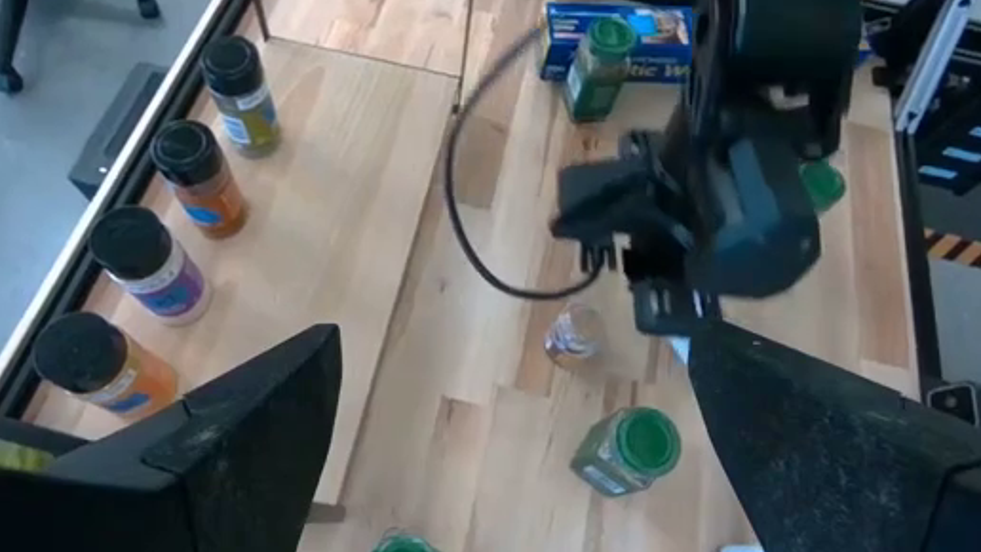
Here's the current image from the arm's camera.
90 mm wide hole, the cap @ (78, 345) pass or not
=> yes
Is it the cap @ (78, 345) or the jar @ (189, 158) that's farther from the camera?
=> the jar
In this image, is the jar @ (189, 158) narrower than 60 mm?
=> yes
